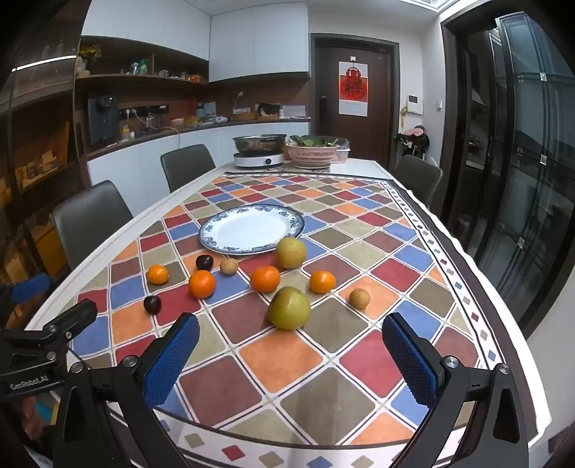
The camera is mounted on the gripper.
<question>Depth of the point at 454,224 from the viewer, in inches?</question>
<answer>Approximately 69.2 inches.</answer>
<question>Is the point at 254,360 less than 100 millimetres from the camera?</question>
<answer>no</answer>
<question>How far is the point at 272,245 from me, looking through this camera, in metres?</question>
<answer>I'd estimate 0.384 metres.</answer>
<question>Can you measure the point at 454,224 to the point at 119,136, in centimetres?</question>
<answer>It comes to 299.1 centimetres.</answer>
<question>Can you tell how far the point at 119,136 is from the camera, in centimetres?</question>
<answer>108.1 centimetres from the camera.</answer>
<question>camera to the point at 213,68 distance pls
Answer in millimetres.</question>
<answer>Roughly 1598 millimetres from the viewpoint.</answer>
